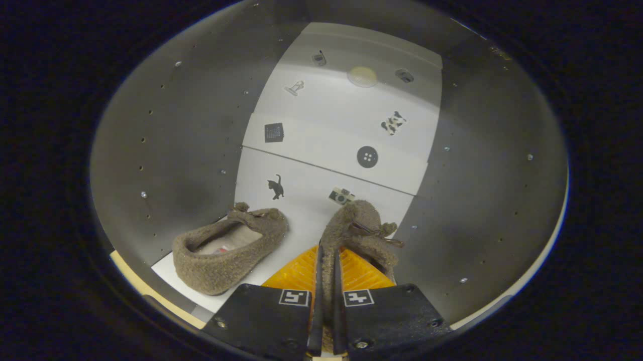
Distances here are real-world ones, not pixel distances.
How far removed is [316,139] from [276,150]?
7.1 cm

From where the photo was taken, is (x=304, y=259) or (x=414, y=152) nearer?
(x=304, y=259)

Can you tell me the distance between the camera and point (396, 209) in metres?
0.268

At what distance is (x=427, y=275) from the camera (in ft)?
0.477

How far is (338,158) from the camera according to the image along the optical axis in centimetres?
25.7

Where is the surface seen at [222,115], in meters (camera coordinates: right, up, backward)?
(-0.151, 0.113, -0.180)

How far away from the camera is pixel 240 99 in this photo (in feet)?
0.653

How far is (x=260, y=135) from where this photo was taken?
0.258m

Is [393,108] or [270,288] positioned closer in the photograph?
[270,288]

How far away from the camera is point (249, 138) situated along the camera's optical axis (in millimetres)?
260

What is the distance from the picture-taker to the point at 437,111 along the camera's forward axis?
226mm

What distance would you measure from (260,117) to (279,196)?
16.9 cm

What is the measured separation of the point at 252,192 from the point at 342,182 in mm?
168

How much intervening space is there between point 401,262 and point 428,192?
0.143 metres

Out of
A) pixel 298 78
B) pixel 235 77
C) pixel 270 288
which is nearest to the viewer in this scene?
pixel 270 288

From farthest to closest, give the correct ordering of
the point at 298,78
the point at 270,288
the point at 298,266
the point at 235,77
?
the point at 298,78
the point at 235,77
the point at 298,266
the point at 270,288

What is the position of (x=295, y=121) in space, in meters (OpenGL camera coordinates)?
(-0.052, 0.116, -0.250)

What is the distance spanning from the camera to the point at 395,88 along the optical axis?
0.224 m

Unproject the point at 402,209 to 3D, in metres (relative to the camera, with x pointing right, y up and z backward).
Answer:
(0.139, -0.057, -0.267)

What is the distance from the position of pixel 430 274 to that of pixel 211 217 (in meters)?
0.360

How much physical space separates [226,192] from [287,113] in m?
0.200

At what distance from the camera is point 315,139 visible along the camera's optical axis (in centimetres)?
25.4
